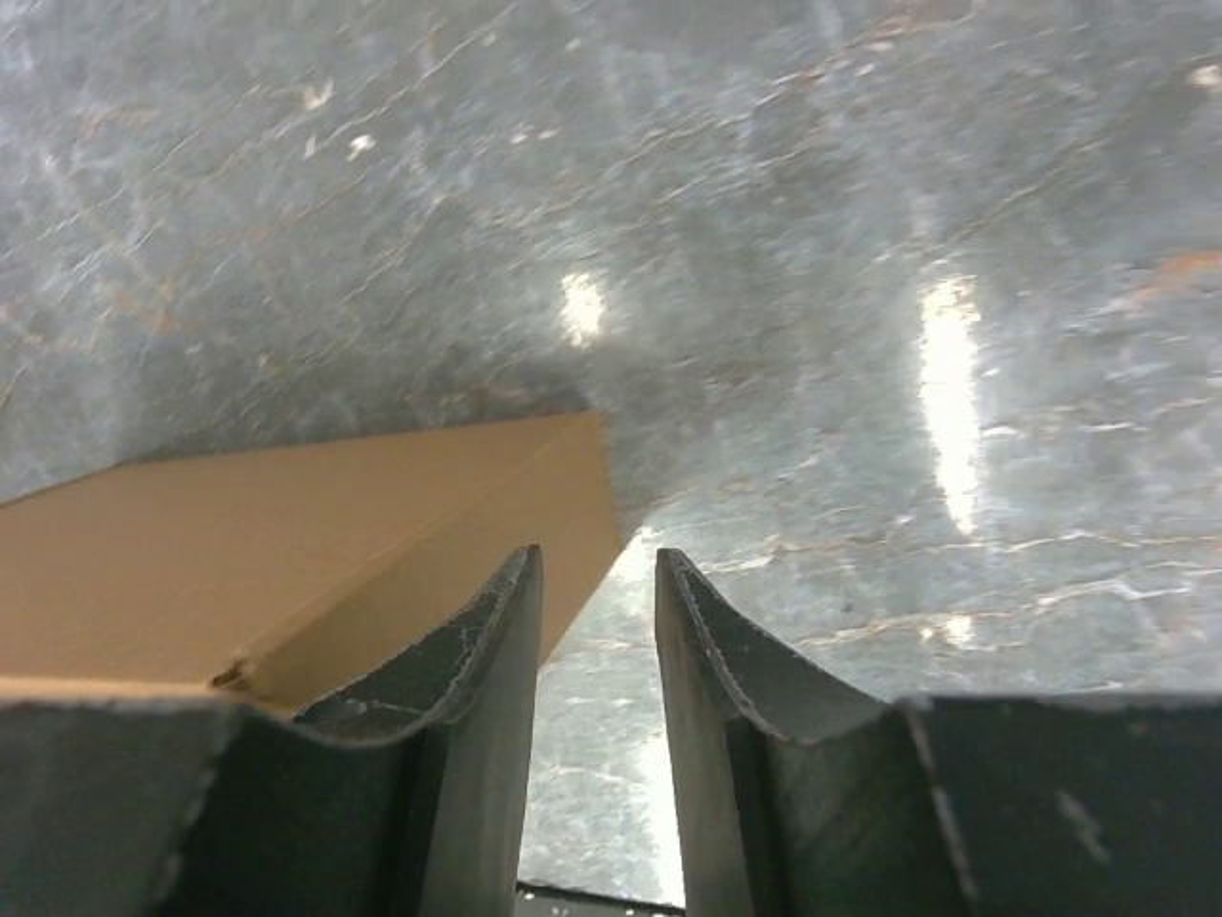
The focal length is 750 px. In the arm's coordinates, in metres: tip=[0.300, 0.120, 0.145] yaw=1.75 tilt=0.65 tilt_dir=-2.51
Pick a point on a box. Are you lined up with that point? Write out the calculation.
Box: pixel (270, 574)
Where the gripper would land if lowered straight down: (717, 416)
Gap right in the picture: about -0.072 m
Gap up in the picture: about -0.007 m
Picture right, in the arm's axes = (cos(yaw), sin(yaw)) = (cos(1.75), sin(1.75)) = (-0.178, 0.984)
Picture up, in the arm's axes = (-sin(yaw), cos(yaw)) = (-0.984, -0.178)
Move = gap right * picture right + gap up * picture up = -0.072 * (-0.178, 0.984) + (-0.007) * (-0.984, -0.178) = (0.020, -0.070) m
Goal = tip + move = (0.300, 0.120) + (0.020, -0.070) = (0.320, 0.050) m
Distance to move = sqrt(0.020^2 + (-0.070)^2) = 0.073 m
Lined up (within 0.02 m)? 0.073 >= 0.02, so no
